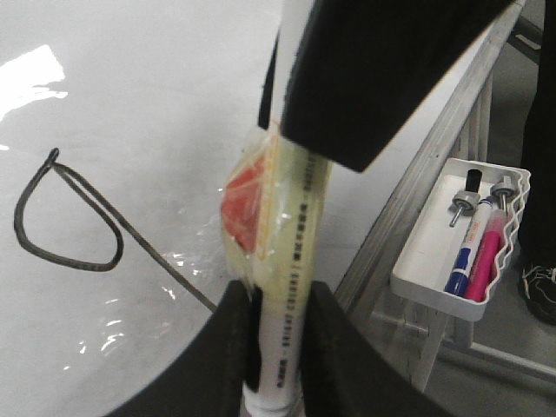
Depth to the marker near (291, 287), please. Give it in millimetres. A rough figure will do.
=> Roughly 95 millimetres.
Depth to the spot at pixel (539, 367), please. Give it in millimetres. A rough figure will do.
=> Roughly 944 millimetres.
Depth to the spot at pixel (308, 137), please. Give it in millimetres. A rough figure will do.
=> Roughly 79 millimetres.
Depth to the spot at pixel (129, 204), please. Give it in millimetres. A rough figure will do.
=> Roughly 187 millimetres.
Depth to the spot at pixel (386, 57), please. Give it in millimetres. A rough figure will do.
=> Roughly 63 millimetres.
